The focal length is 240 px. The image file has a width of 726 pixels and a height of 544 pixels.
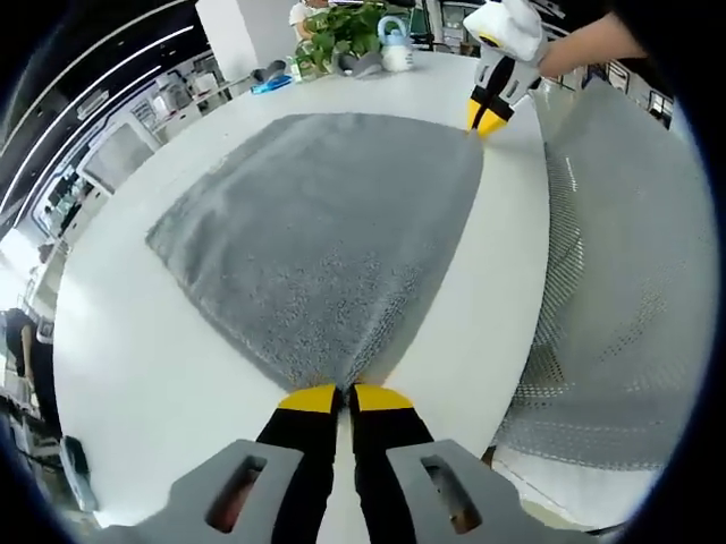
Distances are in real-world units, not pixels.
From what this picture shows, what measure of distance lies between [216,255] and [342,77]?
2.394 feet

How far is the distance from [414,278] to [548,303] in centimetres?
10.4

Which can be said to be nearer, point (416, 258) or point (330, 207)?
point (416, 258)

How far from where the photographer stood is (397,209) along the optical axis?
7.55 inches

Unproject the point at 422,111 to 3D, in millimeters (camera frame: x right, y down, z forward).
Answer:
(109, -269, 316)

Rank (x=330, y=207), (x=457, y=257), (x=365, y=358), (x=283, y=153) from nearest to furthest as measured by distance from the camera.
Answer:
(x=365, y=358), (x=457, y=257), (x=330, y=207), (x=283, y=153)

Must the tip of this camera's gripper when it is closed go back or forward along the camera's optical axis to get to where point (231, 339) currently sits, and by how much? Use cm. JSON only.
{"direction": "forward", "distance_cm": 2.7}

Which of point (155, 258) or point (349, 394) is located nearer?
point (349, 394)

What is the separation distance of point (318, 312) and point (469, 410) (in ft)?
0.357

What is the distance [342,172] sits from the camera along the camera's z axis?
0.229 meters

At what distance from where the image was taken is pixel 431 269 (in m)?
0.159

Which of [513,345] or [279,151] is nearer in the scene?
[513,345]

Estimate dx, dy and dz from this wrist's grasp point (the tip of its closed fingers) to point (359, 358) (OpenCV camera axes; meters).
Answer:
(0.004, -0.005, 0.003)

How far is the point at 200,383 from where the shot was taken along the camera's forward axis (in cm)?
13.5

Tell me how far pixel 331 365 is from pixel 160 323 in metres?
0.177

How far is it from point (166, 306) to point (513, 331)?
29.0cm

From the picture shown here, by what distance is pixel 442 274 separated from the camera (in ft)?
0.513

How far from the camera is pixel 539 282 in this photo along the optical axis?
0.460 feet

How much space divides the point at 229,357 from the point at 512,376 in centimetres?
18.5

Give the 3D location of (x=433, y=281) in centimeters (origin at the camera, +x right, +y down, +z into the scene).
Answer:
(5.2, 0.4, 15.5)

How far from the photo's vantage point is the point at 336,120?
0.315 metres

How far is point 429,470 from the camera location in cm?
5.1

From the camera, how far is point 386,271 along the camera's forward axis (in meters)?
0.161

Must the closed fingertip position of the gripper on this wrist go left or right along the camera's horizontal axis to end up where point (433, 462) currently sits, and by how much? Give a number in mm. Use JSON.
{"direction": "right", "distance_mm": 26}

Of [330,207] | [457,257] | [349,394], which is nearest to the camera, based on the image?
[349,394]

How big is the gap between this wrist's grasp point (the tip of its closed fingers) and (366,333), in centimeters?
2.2

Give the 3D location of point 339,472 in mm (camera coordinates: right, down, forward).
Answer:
(-9, 108, 99)
